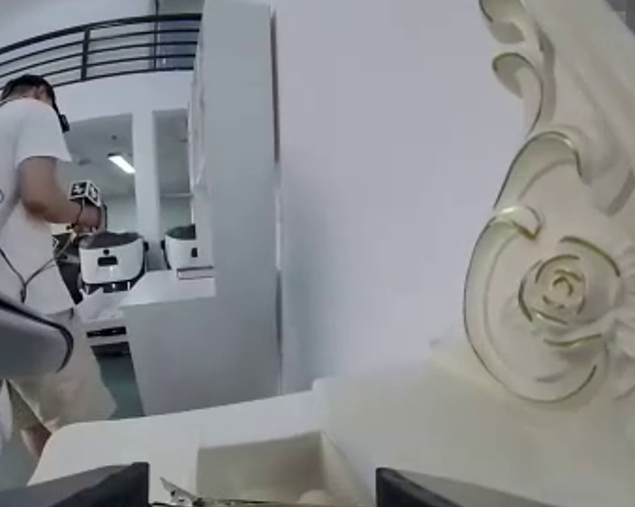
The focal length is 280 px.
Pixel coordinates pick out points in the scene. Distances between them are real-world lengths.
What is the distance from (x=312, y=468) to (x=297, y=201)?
2.486 ft

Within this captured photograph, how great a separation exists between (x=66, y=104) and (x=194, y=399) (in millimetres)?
3136

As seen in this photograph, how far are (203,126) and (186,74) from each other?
228.7 cm

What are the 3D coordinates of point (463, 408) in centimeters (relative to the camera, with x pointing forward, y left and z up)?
(18.7, -11.6, -10.9)

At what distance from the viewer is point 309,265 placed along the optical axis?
789mm

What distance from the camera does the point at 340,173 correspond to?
2.005 feet

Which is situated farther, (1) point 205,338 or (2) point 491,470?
(1) point 205,338

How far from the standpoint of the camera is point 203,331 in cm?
95.6

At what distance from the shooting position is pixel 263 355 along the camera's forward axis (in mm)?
1062

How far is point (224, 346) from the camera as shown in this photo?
0.991 m

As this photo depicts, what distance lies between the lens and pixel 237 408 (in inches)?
11.72

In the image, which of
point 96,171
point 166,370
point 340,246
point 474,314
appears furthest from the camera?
point 96,171

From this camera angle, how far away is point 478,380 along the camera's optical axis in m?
0.204

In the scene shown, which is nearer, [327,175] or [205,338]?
[327,175]

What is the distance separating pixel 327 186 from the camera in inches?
26.44

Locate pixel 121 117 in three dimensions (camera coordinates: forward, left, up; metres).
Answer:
(2.389, 1.816, 1.457)

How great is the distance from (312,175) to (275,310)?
0.549 m
